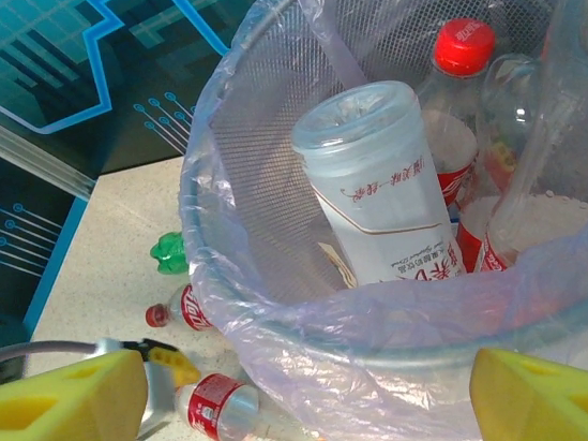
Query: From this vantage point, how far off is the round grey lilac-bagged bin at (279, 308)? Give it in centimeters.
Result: 17.5 centimeters
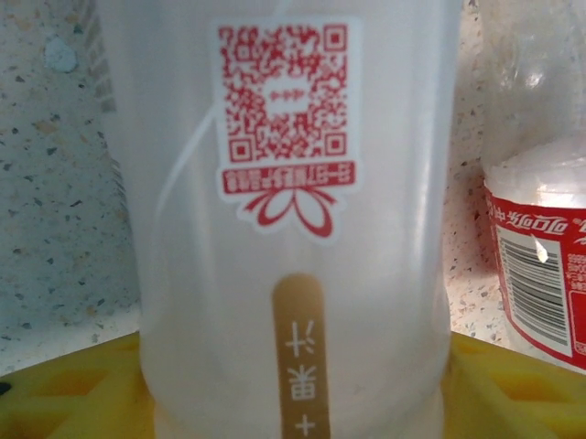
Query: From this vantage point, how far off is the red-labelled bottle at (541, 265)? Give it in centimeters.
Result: 8.7 centimeters
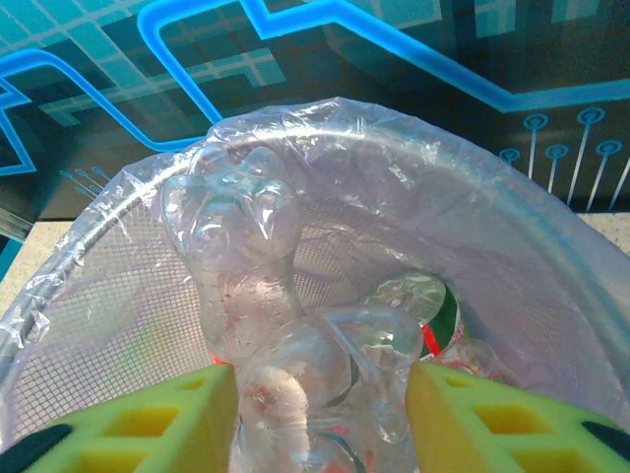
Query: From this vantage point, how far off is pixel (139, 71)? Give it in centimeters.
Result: 34.9 centimeters
